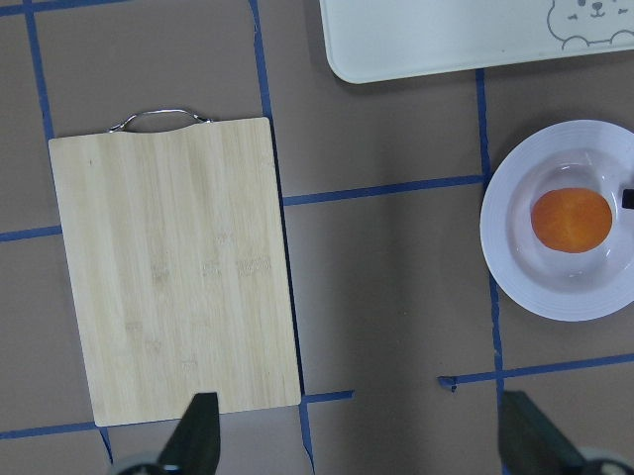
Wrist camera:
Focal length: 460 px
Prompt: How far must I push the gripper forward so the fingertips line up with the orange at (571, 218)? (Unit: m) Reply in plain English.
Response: Only counting the approach direction, the orange at (571, 218) is forward of the fingertip plane by 0.317 meters.

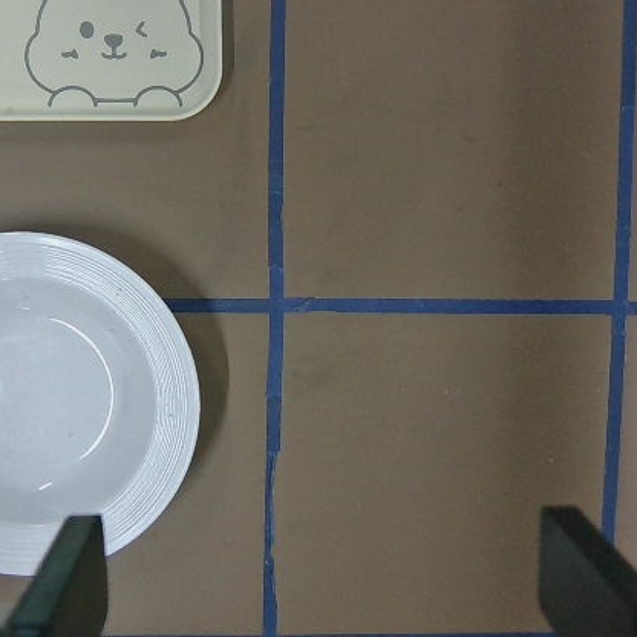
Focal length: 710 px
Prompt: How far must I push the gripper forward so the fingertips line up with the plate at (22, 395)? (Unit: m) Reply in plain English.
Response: Only counting the approach direction, the plate at (22, 395) is forward of the fingertip plane by 0.315 meters.

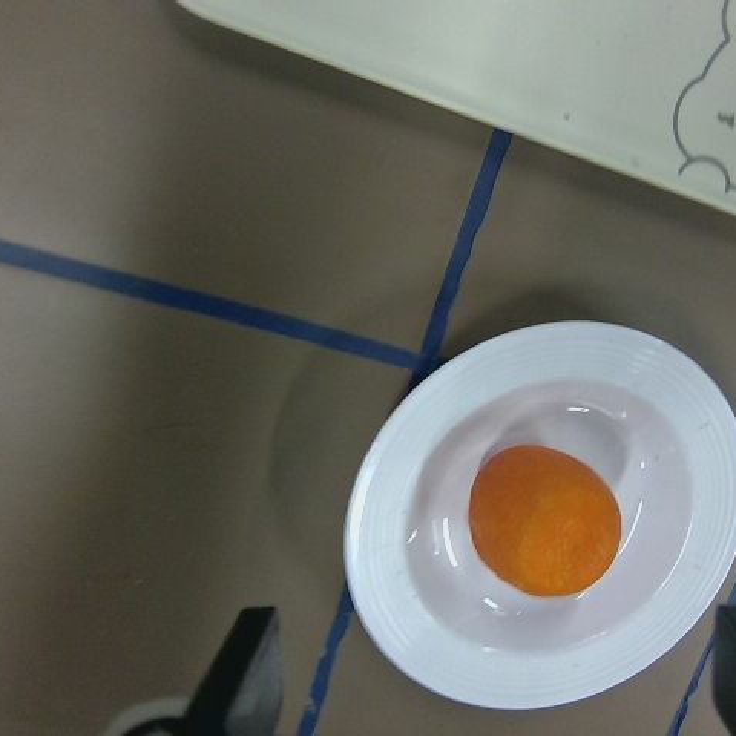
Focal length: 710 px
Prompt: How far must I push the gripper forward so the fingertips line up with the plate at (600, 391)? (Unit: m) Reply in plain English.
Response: Only counting the approach direction, the plate at (600, 391) is forward of the fingertip plane by 0.212 meters.

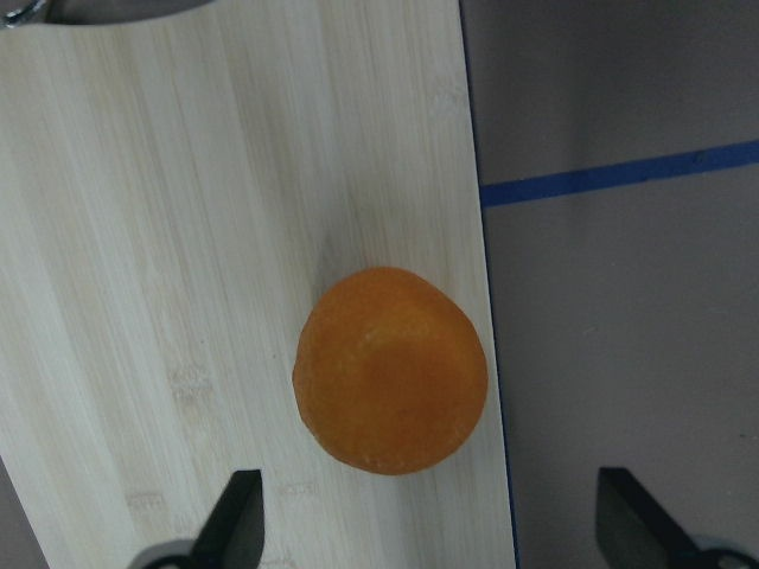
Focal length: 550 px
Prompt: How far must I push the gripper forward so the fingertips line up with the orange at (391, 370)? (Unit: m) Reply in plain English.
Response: Only counting the approach direction, the orange at (391, 370) is forward of the fingertip plane by 0.026 meters.

